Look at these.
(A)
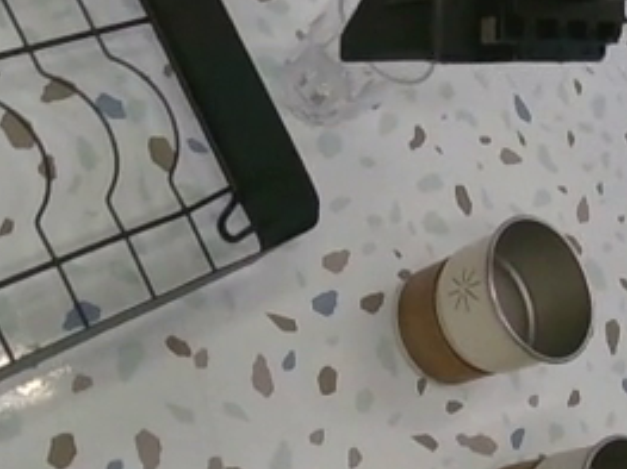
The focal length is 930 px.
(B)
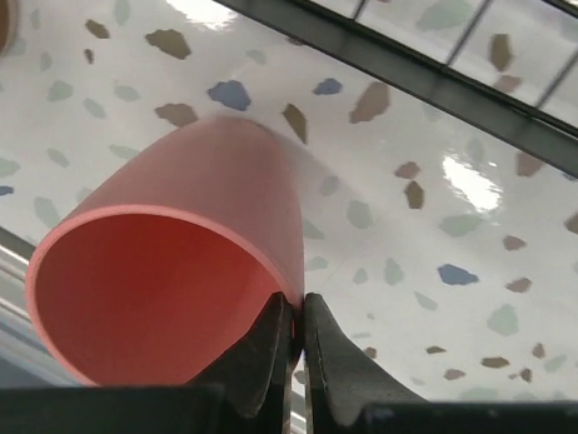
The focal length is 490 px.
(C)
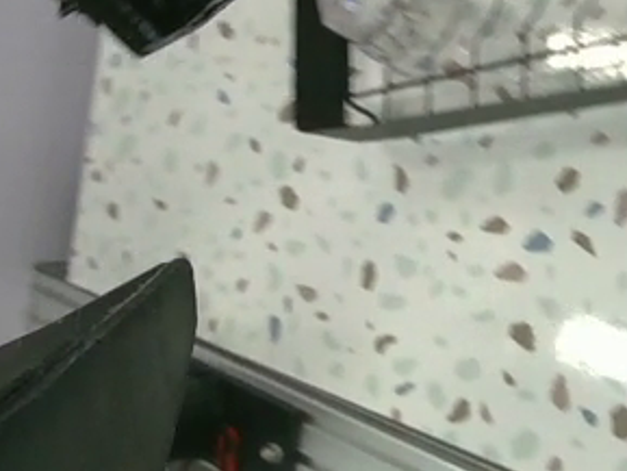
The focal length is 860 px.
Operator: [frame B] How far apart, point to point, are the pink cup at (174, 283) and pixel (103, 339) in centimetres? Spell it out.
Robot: Four centimetres.
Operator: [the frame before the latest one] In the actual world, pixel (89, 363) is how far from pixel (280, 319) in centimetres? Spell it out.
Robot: Seven centimetres.
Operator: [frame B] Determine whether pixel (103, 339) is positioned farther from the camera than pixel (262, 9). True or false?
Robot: False.
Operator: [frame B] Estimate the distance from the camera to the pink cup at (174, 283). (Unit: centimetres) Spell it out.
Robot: Nineteen centimetres.
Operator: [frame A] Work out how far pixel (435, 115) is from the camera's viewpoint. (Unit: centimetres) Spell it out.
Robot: Fifty-nine centimetres.
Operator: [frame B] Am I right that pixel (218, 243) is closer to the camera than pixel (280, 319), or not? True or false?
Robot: False.
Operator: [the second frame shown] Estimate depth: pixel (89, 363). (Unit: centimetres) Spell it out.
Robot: Fifteen centimetres.
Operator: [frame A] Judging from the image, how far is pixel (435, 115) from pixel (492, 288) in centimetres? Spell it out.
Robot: Seventeen centimetres.
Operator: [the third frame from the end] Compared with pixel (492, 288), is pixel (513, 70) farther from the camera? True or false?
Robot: True.
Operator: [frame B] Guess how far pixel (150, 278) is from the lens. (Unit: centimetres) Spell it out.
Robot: Nineteen centimetres.
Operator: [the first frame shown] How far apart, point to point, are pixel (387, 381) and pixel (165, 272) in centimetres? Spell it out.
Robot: Fourteen centimetres.
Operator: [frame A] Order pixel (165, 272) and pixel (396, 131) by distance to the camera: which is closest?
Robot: Pixel (165, 272).
